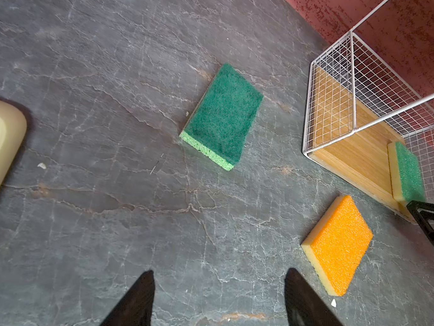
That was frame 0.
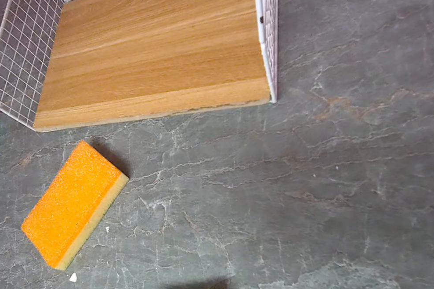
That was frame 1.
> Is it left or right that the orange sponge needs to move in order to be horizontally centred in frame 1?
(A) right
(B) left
A
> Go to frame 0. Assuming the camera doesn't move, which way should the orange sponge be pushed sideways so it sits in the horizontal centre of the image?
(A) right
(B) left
B
